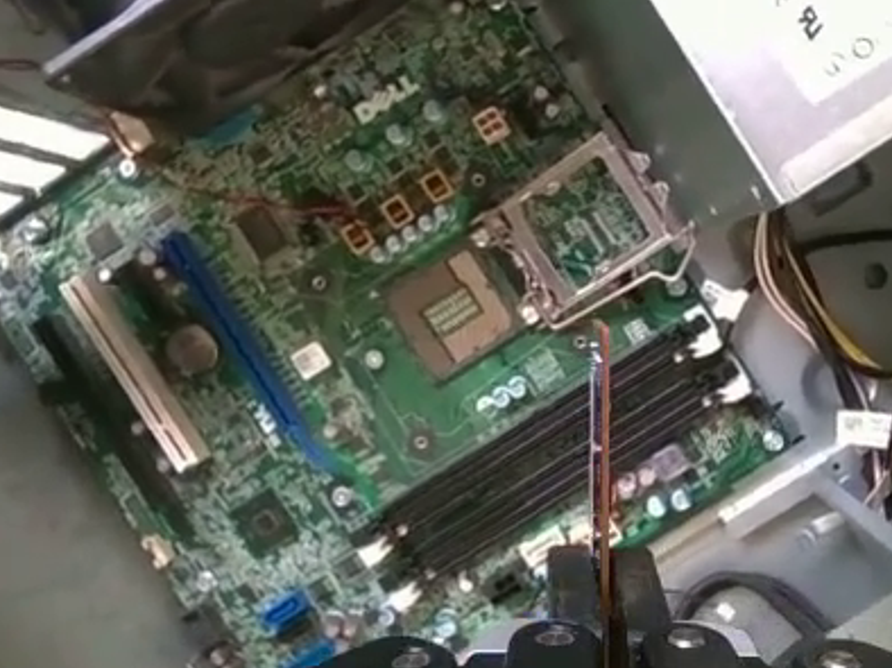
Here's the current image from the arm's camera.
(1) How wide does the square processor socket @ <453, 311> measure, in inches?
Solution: ~1.6 in
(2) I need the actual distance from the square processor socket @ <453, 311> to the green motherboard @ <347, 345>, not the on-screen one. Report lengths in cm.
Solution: ~4.4 cm
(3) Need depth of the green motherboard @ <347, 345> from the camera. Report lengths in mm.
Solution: ~354 mm
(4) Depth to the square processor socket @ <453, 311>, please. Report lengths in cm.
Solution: ~35.1 cm
